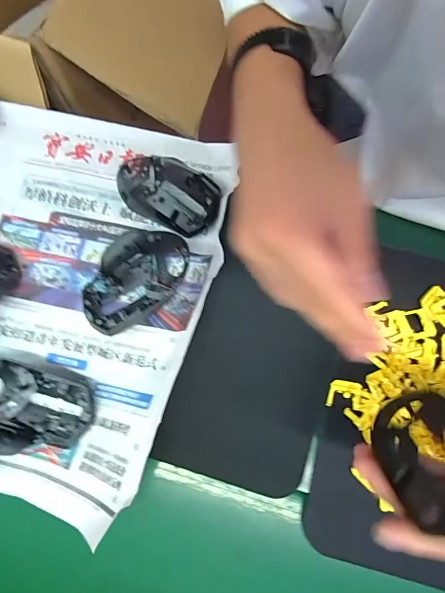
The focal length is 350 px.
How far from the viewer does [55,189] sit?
1.255 feet

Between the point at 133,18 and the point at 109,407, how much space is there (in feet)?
1.70

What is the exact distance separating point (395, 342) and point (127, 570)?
357mm

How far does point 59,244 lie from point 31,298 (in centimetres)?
6.2

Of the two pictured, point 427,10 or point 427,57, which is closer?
point 427,10

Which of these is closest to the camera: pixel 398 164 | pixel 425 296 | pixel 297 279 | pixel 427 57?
pixel 297 279

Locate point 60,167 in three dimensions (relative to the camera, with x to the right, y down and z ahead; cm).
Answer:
(-17.7, -14.1, 38.7)

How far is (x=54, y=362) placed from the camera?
34.2 centimetres

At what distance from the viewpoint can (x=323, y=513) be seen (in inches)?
17.90

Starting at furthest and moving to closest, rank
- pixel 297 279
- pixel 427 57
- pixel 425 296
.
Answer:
pixel 425 296
pixel 427 57
pixel 297 279

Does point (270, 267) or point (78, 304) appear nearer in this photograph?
point (270, 267)

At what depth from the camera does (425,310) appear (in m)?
0.35

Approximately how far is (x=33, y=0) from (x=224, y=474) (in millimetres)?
1096

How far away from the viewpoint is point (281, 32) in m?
0.24

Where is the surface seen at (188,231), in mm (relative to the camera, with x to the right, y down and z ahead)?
(-35, -67, 366)

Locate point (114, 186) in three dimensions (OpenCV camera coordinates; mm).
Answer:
(-118, -119, 385)

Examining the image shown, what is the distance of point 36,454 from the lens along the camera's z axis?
1.085ft

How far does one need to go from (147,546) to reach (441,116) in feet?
1.57

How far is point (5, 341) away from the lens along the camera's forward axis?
345 mm

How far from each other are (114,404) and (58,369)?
64 millimetres

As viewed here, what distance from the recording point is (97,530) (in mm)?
267

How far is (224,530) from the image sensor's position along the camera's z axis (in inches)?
15.74

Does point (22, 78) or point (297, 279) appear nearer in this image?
point (297, 279)
